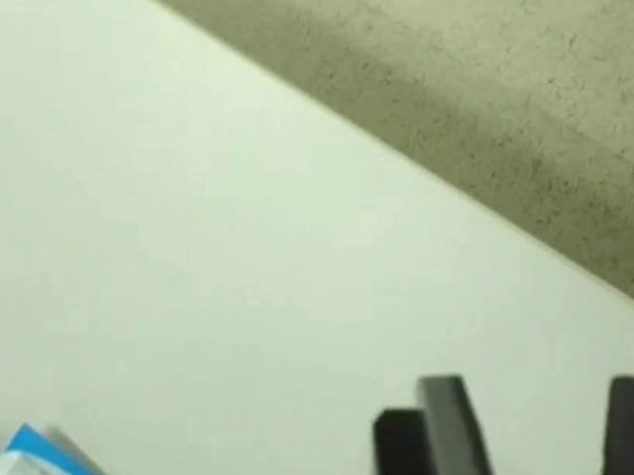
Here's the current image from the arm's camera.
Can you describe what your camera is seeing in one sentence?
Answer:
I see a plain, pale tabletop with a speckled floor beyond its edge, a bit of something blue and white in the bottom left corner, and dark gripper parts along the bottom.
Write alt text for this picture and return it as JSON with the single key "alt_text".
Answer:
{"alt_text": "Close view of a mostly bare, pale table whose edge runs diagonally above a speckled floor, with dark gripper parts at the bottom."}
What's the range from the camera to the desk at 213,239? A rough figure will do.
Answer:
Depth: 69 cm.
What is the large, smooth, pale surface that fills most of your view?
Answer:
A tabletop
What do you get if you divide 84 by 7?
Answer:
12
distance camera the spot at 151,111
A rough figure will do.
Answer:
About 70 cm from the camera.
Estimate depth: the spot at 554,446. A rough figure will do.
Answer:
Roughly 61 cm from the viewpoint.
